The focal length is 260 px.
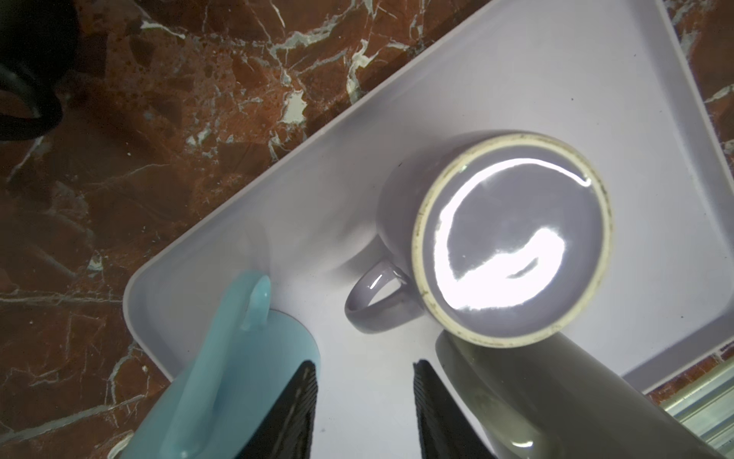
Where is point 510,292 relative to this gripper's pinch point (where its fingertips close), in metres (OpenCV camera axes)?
(0.054, -0.029, 0.001)

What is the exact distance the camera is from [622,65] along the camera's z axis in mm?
165

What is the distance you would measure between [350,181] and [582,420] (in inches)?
6.32

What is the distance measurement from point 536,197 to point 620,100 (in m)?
0.149

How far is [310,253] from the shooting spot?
7.05 inches

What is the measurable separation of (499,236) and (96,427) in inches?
12.28

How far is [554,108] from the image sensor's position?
0.552 ft

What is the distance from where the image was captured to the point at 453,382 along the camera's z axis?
0.129 metres

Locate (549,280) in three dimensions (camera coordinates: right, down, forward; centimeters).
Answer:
(6.7, 1.8, 9.4)

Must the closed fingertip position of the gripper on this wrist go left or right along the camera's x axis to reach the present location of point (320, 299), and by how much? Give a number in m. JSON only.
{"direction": "left", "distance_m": 0.032}

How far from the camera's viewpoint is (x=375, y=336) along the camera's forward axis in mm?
189

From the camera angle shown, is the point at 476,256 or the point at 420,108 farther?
the point at 420,108

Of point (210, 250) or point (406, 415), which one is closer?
point (210, 250)

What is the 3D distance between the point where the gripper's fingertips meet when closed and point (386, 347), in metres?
0.103

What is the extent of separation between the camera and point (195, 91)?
0.165 meters

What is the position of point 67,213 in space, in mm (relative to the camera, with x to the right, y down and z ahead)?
(-203, -10, 175)

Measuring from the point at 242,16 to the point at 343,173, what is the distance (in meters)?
0.109

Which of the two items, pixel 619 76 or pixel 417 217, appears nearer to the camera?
pixel 417 217

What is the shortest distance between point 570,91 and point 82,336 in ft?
1.232

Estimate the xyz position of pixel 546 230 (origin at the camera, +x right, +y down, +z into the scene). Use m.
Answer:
(0.064, 0.001, 0.092)

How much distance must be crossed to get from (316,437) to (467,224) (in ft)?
0.666

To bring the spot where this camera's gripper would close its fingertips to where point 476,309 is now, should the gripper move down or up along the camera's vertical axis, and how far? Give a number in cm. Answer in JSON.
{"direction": "up", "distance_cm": 2.3}

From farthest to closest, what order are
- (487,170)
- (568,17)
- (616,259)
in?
(616,259) → (568,17) → (487,170)

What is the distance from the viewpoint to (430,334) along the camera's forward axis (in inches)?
7.49

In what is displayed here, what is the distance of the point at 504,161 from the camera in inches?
3.42

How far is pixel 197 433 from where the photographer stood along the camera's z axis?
9.7 cm

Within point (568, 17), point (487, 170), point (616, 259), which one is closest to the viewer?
point (487, 170)
